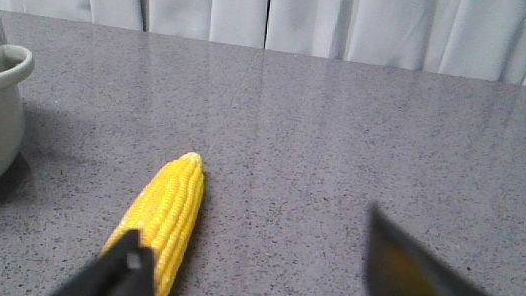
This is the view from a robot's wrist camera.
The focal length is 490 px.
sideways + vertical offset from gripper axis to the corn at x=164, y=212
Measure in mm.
left 64 mm and down 109 mm
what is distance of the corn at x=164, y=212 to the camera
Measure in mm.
348 mm
